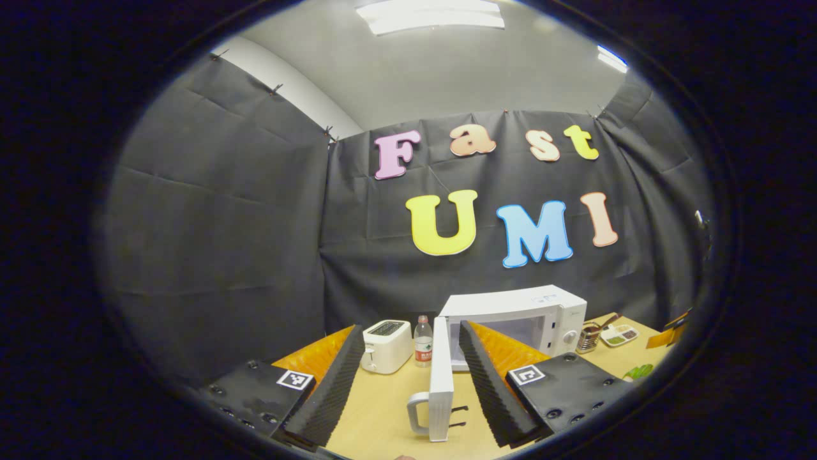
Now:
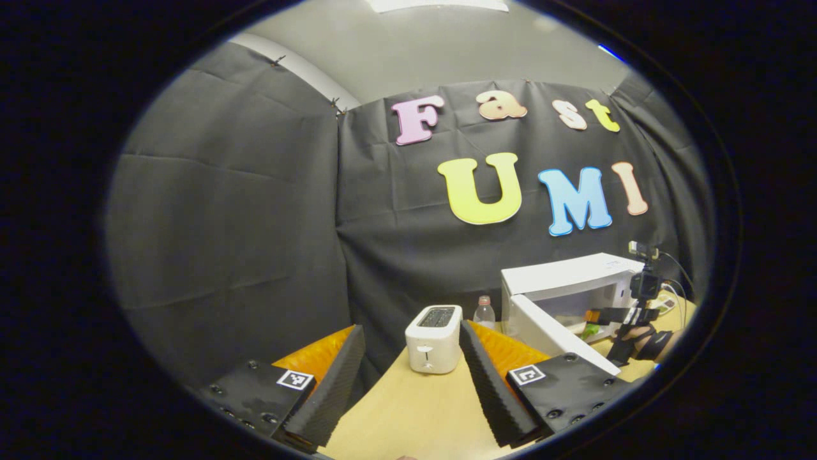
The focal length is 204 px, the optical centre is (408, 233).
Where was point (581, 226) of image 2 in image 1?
[537, 259]
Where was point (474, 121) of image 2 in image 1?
[444, 157]
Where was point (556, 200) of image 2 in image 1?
[512, 235]
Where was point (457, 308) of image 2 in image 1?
[406, 323]
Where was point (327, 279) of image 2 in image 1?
[307, 291]
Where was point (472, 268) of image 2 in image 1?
[429, 291]
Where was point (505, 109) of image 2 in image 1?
[474, 145]
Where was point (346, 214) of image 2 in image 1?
[327, 238]
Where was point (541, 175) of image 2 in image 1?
[500, 211]
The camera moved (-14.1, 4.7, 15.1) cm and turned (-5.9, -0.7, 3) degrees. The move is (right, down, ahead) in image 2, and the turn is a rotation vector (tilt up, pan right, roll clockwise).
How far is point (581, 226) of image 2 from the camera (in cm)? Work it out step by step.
Match in image 1: (537, 259)
Lens distortion: too large to triangulate
Depth ≈ 65.8 cm
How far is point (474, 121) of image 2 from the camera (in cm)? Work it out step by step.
Match in image 1: (444, 157)
Lens distortion: too large to triangulate
Depth ≈ 85.1 cm
